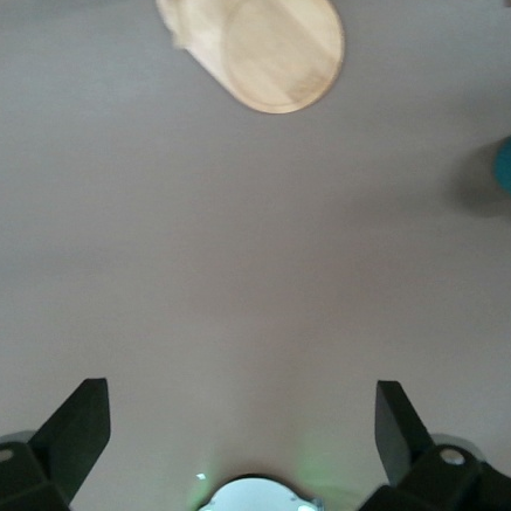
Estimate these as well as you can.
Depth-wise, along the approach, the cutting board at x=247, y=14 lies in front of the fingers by 33.6 cm.
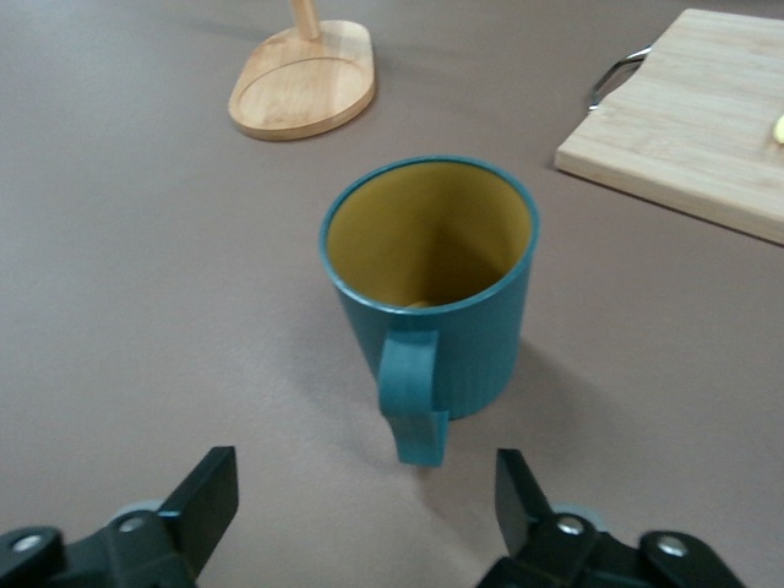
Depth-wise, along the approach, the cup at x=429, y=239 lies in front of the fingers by 8.2 cm.
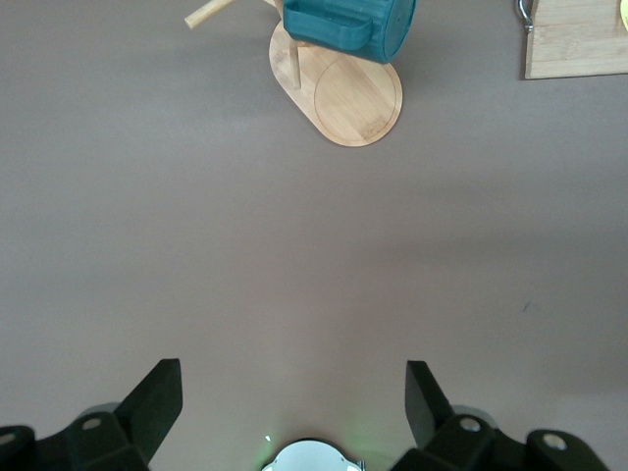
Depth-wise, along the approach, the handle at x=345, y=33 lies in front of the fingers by 15.7 cm.
